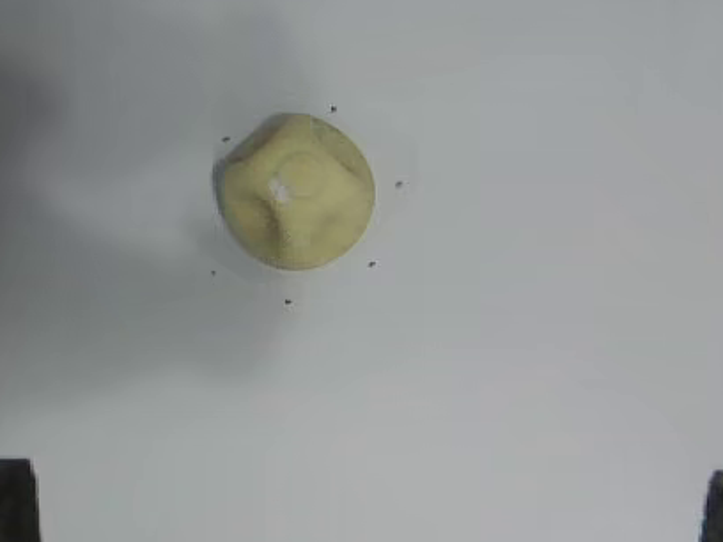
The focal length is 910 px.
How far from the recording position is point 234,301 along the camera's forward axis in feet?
1.20

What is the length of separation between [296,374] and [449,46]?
0.15 m

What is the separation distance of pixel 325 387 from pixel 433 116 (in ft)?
0.40

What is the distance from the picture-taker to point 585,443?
35.0 cm

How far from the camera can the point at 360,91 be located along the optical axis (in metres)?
0.38

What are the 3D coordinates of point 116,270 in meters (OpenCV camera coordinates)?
(-0.099, 0.000, 0.369)

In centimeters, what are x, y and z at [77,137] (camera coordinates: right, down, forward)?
(-11.8, -5.5, 38.1)

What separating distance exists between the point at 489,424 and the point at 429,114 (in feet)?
0.43

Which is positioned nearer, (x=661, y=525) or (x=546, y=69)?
(x=661, y=525)

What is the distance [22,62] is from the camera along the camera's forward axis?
389mm

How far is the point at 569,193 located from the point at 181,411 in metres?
0.18

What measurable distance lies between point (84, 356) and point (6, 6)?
0.16 metres

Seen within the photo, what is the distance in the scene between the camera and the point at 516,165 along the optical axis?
0.37 metres

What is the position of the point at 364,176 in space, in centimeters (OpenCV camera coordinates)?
(0.1, -3.8, 36.1)

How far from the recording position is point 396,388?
0.36 metres

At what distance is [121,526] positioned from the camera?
348 millimetres

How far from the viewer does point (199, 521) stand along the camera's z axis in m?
0.35

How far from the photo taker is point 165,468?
1.155 feet

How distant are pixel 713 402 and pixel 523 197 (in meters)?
0.11

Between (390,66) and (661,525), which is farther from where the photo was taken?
(390,66)
